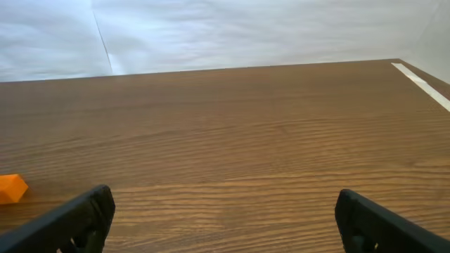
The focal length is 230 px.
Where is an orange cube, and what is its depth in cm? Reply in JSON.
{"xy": [13, 189], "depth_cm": 29.4}
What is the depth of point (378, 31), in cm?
60.6
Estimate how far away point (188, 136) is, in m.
0.397
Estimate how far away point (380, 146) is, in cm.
36.8
